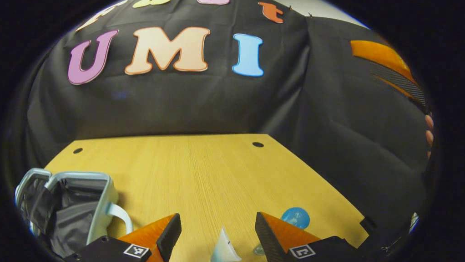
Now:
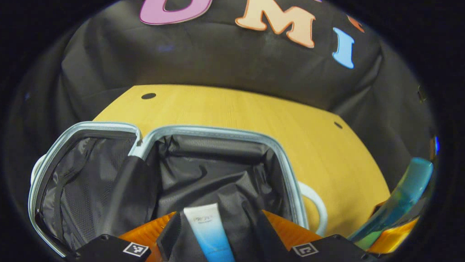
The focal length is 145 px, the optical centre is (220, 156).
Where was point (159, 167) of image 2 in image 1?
[62, 198]
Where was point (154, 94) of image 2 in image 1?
[82, 149]
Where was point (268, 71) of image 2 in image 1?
[164, 111]
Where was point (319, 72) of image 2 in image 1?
[219, 95]
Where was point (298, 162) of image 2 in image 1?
[159, 194]
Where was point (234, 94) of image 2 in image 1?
[139, 140]
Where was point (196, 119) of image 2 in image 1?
[96, 166]
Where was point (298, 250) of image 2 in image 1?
on the gripper
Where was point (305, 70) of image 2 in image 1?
[202, 99]
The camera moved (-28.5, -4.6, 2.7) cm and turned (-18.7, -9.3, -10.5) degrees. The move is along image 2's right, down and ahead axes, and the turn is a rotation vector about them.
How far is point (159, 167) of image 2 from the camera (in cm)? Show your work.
Match in image 1: (62, 198)
Lens distortion: too large to triangulate
Depth ≈ 23.6 cm
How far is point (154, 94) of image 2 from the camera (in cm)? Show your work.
Match in image 1: (82, 149)
Lens distortion: too large to triangulate
Depth ≈ 46.0 cm
